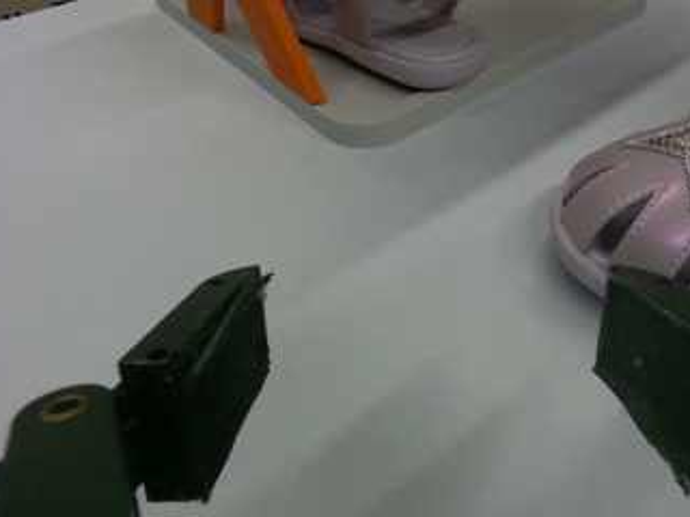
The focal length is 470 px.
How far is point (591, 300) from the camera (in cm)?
15.4
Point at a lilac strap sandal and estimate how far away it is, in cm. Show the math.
Location: (397, 37)
Endpoints: (318, 44), (484, 44)
Size in pixels = 484 − 318 = 166 px
True size ≈ 8.5 cm
Distance = focal length × true size ÷ size in pixels = 470 × 8.5 ÷ 166 = 24.1 cm
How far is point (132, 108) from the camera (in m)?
0.241
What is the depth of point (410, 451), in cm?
12.4
